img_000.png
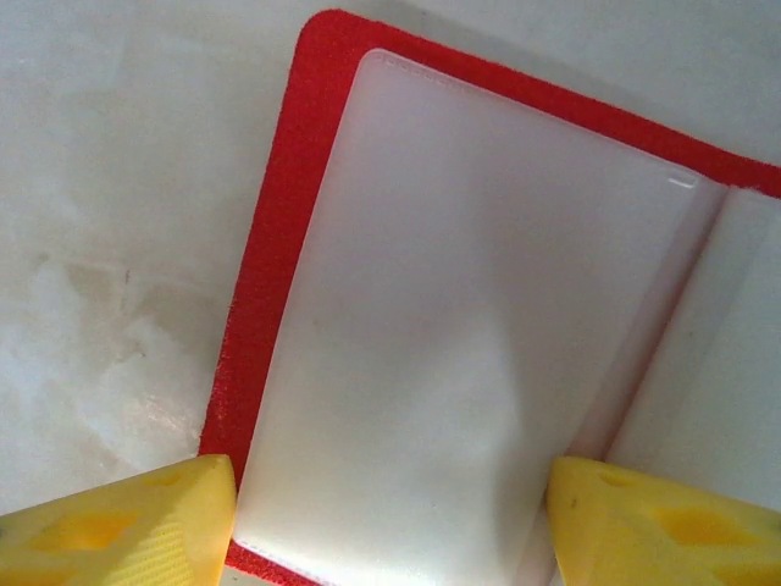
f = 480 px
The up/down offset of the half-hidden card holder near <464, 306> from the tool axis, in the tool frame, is 3.3 centimetres up.
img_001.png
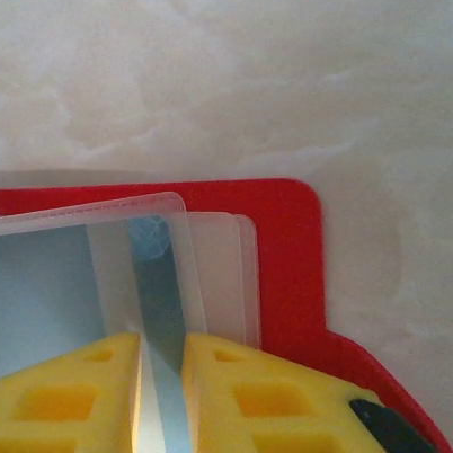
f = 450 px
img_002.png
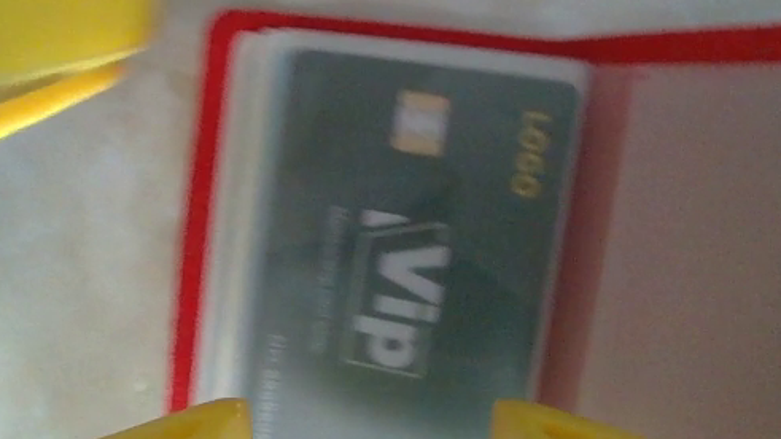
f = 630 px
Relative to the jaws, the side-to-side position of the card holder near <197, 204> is 3.9 centimetres left.
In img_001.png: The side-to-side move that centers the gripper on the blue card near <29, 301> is 3.2 centimetres left.
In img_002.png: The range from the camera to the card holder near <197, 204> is 14.3 centimetres.
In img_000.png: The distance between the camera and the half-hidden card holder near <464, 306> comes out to 8.7 centimetres.
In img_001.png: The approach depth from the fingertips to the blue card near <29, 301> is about 1.3 centimetres.
